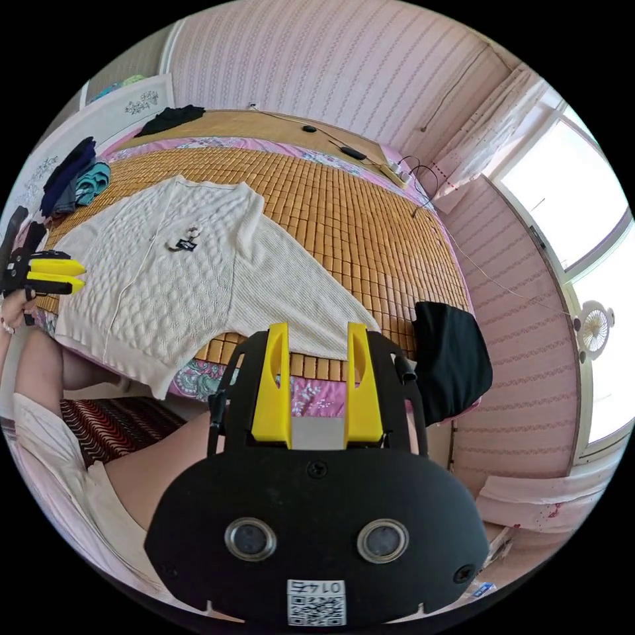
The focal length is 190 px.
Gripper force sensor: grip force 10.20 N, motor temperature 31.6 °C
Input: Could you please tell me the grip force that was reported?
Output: The reported grip force is 10.20 N.
Input: please estimate depth for the point at (450, 369)
I need it in centimeters. No need to be exact.
Output: 40
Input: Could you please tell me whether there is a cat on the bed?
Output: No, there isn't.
Input: Estimate depth: the point at (465, 399). I need it in centimeters. No need to be exact.
Output: 40
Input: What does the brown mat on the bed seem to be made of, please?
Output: It seems to be made of small bamboo or wooden tiles.
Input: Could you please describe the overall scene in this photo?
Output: A cream knitted garment is spread out on a bed covered with a brown tiled mat, with other folded or bunched clothes around it. A black gripper with yellow jaws is in the foreground, and a person holding a similar gripper is at the left. The room has pink patterned walls and bright windows on the right.
Input: Estimate depth: the black garment at (450, 357). I need it in centimeters. No need to be exact.
Output: 41
